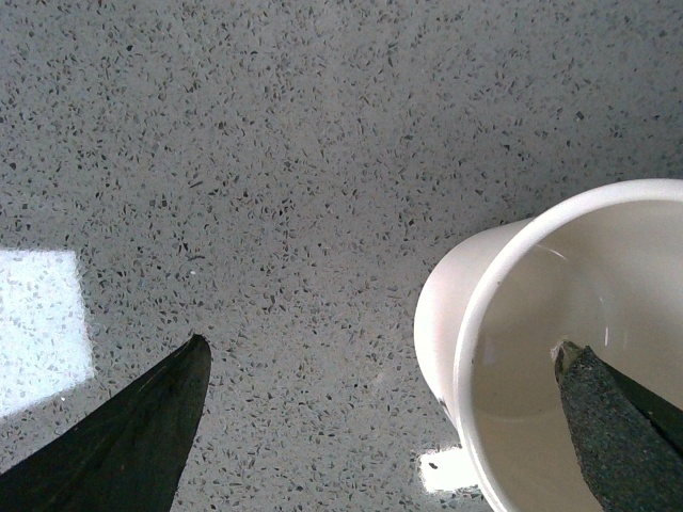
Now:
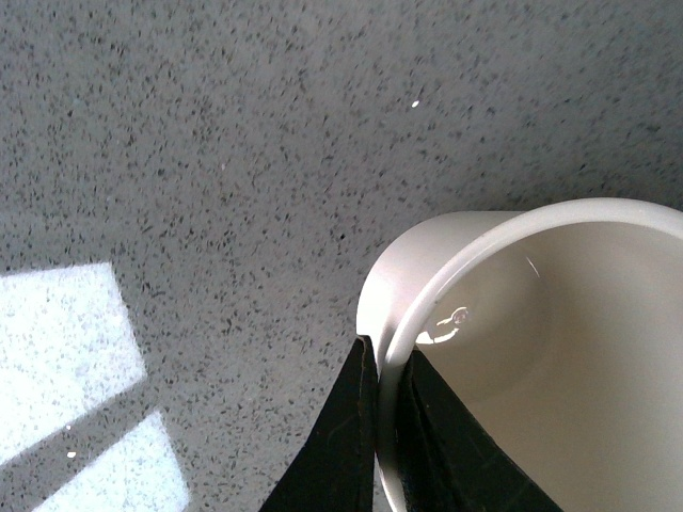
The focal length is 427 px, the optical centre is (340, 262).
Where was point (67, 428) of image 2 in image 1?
[64, 398]
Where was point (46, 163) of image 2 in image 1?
[93, 97]
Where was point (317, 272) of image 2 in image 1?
[379, 256]
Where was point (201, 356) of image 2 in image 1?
[235, 333]
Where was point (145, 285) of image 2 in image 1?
[185, 245]
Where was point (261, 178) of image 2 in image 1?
[333, 148]
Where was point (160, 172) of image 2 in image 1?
[222, 124]
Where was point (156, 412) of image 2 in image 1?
hidden
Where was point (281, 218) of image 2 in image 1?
[348, 192]
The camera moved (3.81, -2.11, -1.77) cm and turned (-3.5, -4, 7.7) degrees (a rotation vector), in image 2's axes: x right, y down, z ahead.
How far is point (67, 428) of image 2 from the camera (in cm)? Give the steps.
Match in image 1: (64, 398)
Lens distortion: small
With the camera's turn undone = (64, 398) rotated by (3.5, 4, -7.7) degrees = (127, 397)
Disparity in x = 127 − 67 = 60 px
Pixels from centre = 127 − 340 = -213 px
Depth = (focal length × move right − pixels from centre × move ahead) / disparity = (427 × 3.81 − (-213) × (-1.77)) / 60 = (1626.87 − 377.01) / 60 = 1249.86 / 60 = 20.8 cm
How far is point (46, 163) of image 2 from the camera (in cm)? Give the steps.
Match in image 1: (93, 97)
Lens distortion: small
With the camera's turn undone = (93, 97) rotated by (3.5, 4, -7.7) degrees = (105, 106)
Disparity in x = 105 − 46 = 59 px
Pixels from centre = 105 − 340 = -235 px
Depth = (focal length × move right − pixels from centre × move ahead) / disparity = (427 × 3.81 − (-235) × (-1.77)) / 59 = (1626.87 − 415.95) / 59 = 1210.92 / 59 = 20.5 cm
